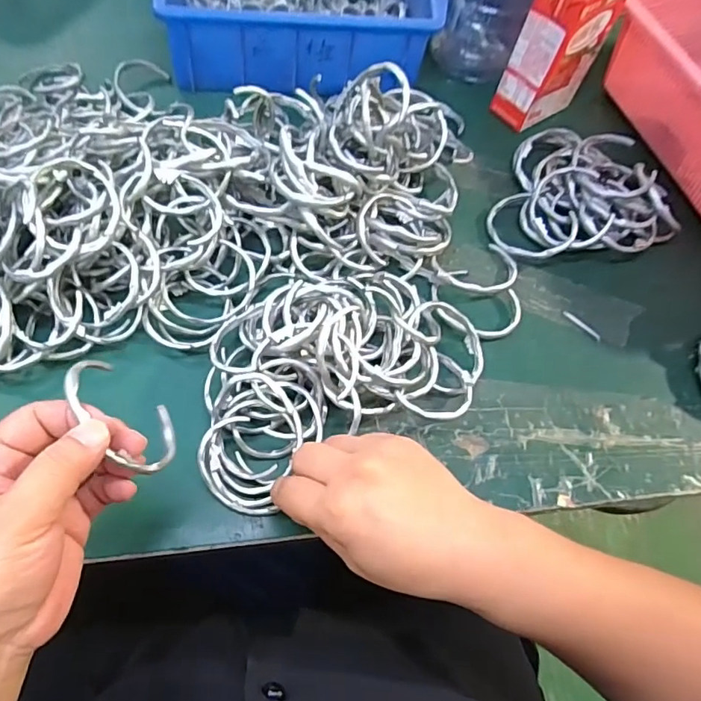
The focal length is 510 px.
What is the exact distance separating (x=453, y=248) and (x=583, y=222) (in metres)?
0.10

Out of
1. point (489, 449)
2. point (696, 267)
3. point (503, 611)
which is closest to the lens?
point (503, 611)

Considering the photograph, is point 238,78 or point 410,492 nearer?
point 410,492

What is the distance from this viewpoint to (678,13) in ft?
1.76

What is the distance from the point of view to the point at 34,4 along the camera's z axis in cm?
53.5

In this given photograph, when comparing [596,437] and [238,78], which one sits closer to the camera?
[596,437]

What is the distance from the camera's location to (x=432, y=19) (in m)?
0.47

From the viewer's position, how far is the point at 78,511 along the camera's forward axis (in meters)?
0.24

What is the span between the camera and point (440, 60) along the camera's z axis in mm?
549

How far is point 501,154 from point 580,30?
9.8 cm

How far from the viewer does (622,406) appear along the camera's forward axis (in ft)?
1.29

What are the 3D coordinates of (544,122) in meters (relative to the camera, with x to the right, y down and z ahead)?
(0.168, -0.199, 0.527)

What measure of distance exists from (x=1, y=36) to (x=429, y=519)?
60.5cm

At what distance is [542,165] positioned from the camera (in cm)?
47.3

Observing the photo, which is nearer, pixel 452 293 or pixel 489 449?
pixel 489 449

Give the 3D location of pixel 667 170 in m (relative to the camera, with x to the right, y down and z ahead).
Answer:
(0.260, -0.145, 0.504)

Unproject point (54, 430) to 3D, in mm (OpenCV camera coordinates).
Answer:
(-138, 37, 217)

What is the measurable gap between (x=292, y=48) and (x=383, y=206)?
0.554 feet

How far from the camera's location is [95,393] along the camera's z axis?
0.34 metres

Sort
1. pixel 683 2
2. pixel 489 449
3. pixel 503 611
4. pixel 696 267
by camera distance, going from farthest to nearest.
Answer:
pixel 683 2
pixel 696 267
pixel 489 449
pixel 503 611

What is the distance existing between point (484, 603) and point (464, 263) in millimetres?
273

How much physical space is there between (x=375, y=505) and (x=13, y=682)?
180 mm

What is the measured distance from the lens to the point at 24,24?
1.700 ft
